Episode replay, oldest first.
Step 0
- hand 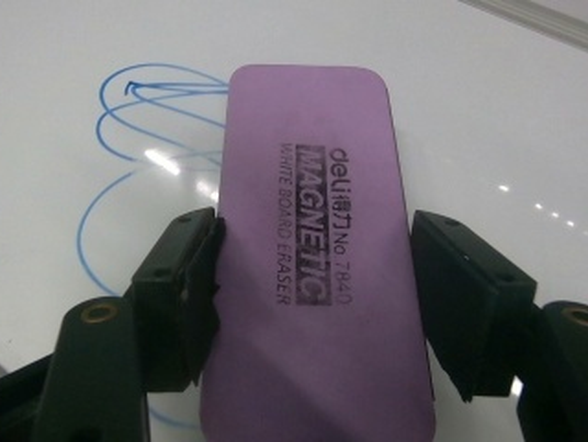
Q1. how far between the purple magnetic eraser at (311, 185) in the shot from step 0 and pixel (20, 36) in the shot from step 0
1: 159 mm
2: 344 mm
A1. 1

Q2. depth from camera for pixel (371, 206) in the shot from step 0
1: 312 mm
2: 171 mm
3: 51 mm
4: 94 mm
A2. 4

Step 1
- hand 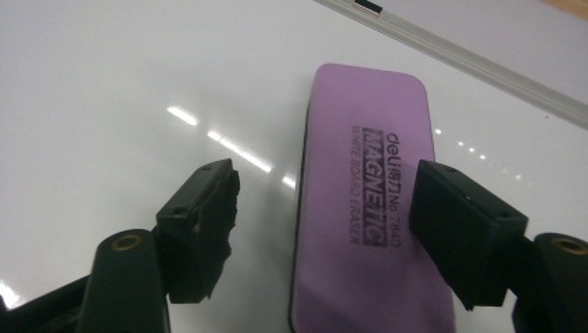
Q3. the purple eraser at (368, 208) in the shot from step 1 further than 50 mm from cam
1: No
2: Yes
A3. 2

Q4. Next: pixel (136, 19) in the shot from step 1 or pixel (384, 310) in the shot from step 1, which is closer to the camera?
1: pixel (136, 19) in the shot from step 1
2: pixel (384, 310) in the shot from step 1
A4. 2

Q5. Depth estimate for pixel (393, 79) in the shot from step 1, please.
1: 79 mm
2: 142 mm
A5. 2

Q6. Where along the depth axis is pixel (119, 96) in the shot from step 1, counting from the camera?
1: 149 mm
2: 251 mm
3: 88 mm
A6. 1

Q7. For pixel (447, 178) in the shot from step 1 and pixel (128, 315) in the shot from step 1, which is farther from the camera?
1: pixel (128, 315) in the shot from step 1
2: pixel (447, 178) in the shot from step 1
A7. 2

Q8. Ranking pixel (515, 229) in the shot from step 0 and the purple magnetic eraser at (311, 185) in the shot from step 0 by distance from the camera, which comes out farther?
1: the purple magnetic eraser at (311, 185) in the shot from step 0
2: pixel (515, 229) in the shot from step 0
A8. 2

